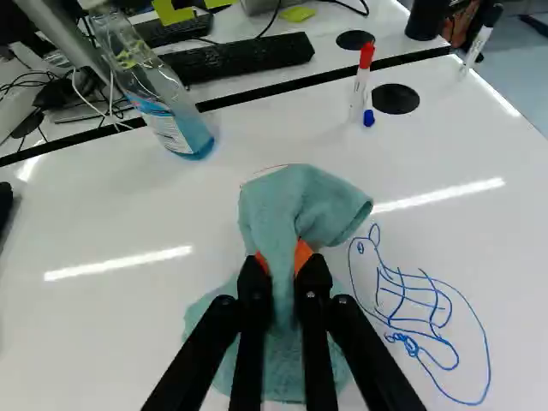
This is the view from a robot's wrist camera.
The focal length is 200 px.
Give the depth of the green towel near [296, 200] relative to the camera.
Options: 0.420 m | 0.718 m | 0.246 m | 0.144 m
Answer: 0.144 m
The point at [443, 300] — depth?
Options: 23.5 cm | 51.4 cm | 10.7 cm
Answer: 23.5 cm
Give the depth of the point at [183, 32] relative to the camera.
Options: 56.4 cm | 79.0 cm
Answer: 56.4 cm
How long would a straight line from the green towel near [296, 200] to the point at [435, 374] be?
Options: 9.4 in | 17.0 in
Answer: 9.4 in
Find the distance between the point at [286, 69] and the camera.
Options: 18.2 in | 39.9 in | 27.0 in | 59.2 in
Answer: 18.2 in
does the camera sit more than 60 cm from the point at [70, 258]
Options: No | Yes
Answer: No
